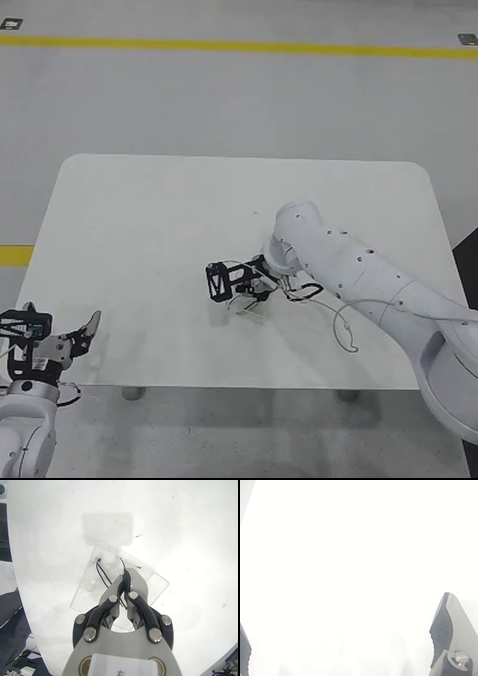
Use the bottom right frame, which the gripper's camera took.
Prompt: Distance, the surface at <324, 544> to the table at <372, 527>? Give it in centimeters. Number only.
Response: 7.2

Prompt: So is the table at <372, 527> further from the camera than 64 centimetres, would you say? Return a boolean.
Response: false

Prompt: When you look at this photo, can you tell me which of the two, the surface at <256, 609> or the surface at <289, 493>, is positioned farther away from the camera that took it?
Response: surface at <289, 493>

